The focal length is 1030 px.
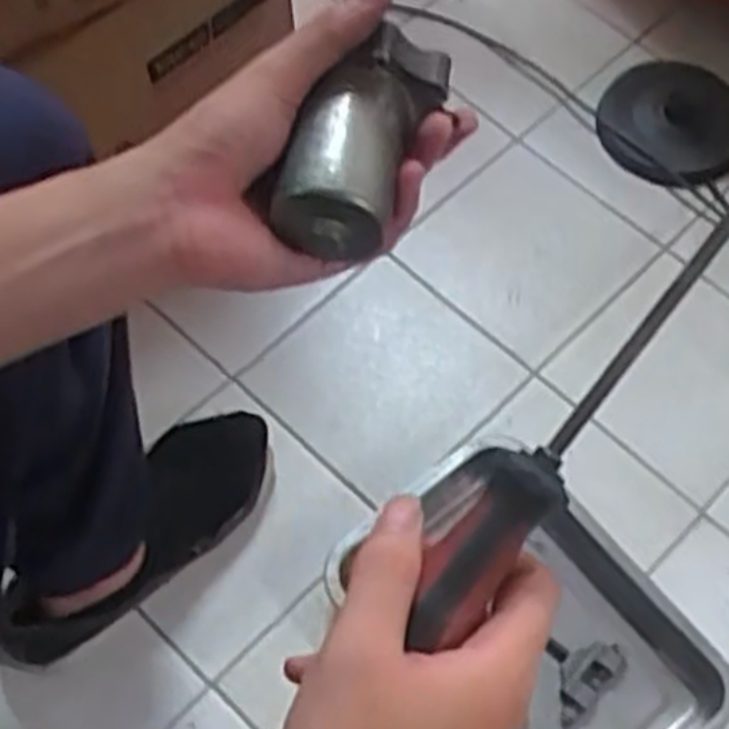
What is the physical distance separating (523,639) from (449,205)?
742mm

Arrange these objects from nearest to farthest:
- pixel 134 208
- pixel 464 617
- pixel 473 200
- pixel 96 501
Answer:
pixel 464 617
pixel 134 208
pixel 96 501
pixel 473 200

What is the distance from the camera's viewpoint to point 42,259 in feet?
1.351

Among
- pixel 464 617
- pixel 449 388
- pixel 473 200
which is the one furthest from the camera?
pixel 473 200

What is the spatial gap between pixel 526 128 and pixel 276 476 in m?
0.439

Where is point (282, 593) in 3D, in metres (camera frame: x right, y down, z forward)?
(-0.068, 0.192, 0.860)

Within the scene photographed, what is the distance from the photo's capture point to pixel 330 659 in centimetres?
30.8

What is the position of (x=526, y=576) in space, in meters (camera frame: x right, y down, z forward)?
(0.054, 0.071, 0.339)

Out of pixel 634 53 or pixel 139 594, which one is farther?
pixel 634 53

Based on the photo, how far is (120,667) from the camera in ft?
2.711

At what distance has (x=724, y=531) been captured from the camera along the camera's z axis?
873 mm

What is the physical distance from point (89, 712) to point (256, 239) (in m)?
0.533

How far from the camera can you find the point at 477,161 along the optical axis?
1037mm

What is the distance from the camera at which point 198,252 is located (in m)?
0.411

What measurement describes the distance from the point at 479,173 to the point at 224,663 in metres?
0.528

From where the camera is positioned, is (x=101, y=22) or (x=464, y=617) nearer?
(x=464, y=617)

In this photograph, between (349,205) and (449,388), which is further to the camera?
(449,388)

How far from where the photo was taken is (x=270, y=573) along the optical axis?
87.3 cm

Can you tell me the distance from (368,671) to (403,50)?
0.826 ft

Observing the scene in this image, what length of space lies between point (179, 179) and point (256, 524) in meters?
0.534

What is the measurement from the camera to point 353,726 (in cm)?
29.7

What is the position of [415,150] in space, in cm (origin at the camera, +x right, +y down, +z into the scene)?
(2.2, -9.1, 44.3)

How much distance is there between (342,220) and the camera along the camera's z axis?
16.47 inches
